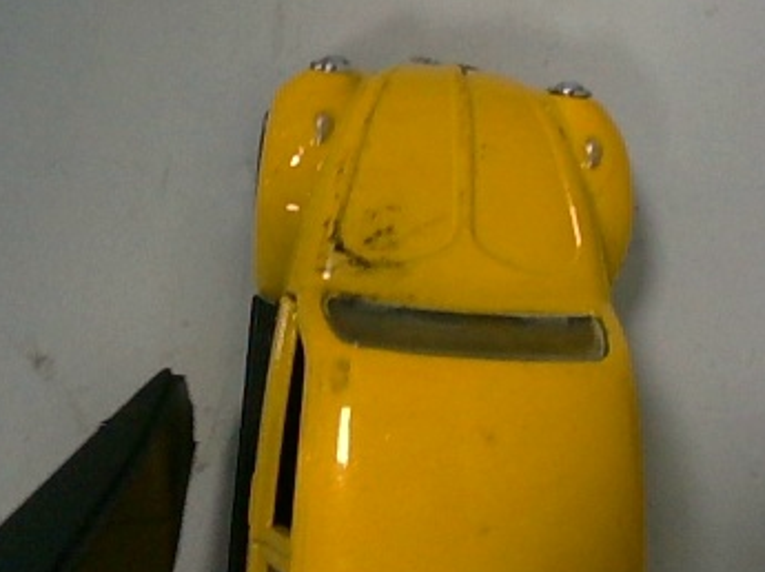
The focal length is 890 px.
Tell me the sideways distance I'd have to cover to line up with the car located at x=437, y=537. Give it in millimetres.
Left 3 mm

